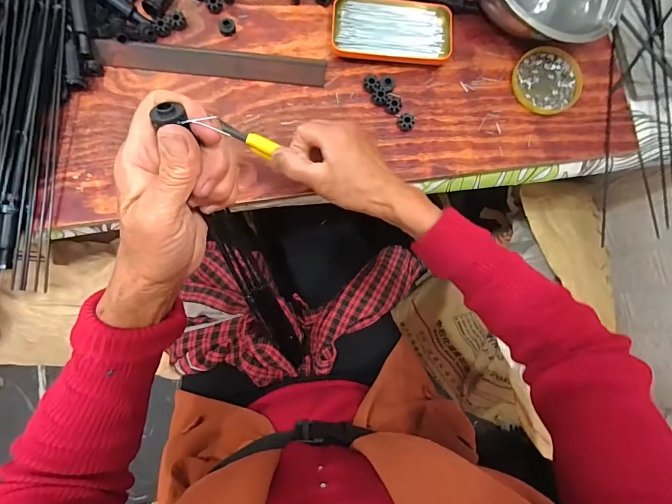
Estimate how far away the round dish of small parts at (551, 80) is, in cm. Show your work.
Endpoints: (511, 80), (582, 80)
True size ≈ 9.0 cm
Size in pixels = 582 − 511 = 71 px
Focal length ≈ 380 px
Depth = focal length × true size ÷ size in pixels = 380 × 9.0 ÷ 71 = 48.2 cm
